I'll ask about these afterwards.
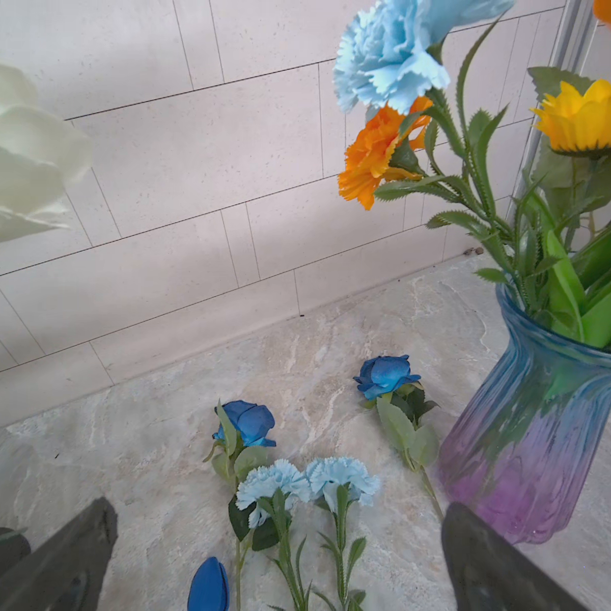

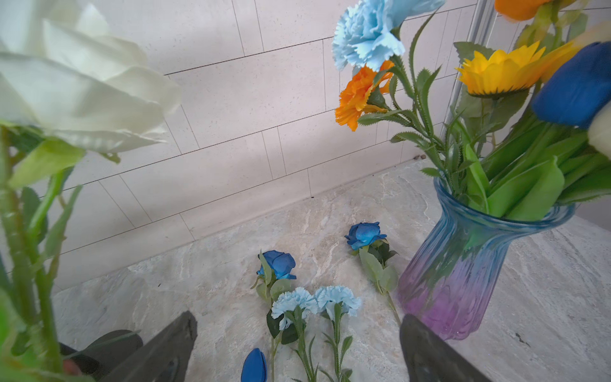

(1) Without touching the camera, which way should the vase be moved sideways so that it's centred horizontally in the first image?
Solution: left
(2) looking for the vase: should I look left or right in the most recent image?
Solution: right
